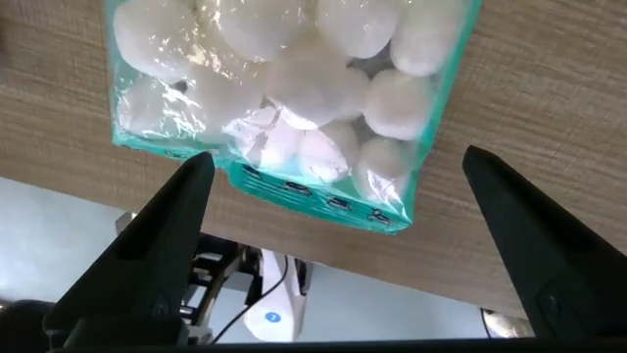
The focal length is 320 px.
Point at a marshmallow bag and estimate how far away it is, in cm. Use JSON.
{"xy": [297, 86], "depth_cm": 10.2}
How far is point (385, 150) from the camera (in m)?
0.12
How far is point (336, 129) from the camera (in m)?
0.12
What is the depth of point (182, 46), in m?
0.10
